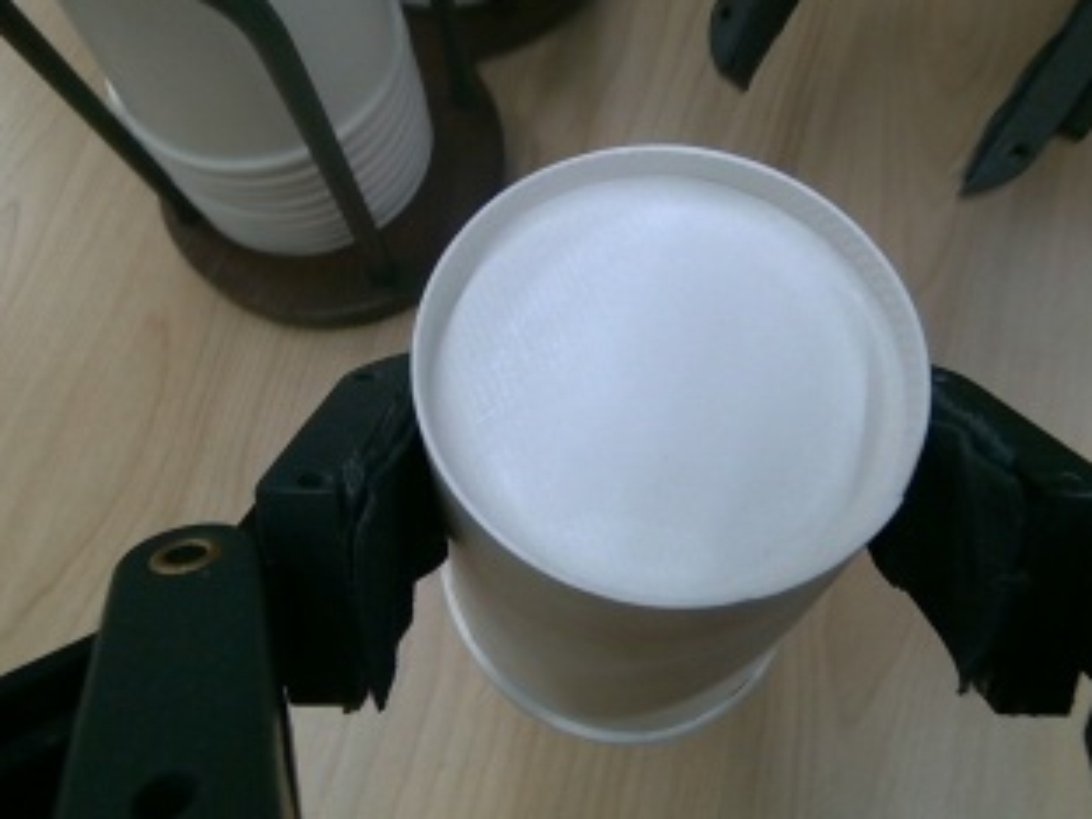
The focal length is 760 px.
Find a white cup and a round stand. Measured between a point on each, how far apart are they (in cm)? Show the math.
White cup: at (670, 379), depth ~ 7.9 cm
Round stand: at (327, 288), depth ~ 22.2 cm
Gap in the image plane ~ 8.7 cm
Depth gap = 22.2 - 7.9 = 14.3 cm
Straight-line distance = sqrt(gap in the image plane**2 + depth gap**2) = sqrt(8.7**2 + 14.3**2) = 16.7 cm
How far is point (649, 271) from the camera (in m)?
0.08
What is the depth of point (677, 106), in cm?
25.3
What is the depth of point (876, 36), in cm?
26.1
